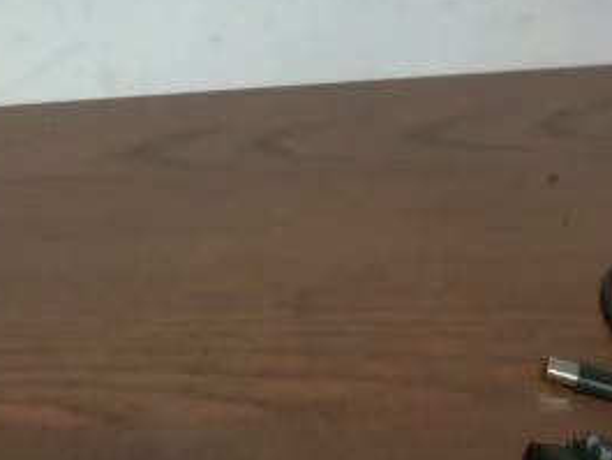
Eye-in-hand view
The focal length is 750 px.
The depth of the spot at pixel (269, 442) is 0.308 meters.
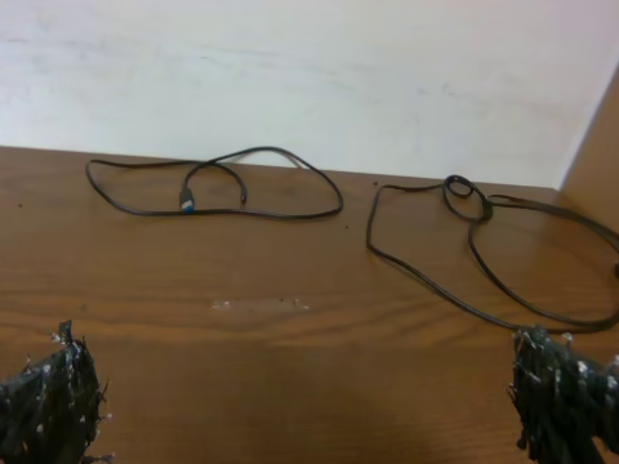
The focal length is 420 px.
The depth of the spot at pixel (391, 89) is 0.579 meters.
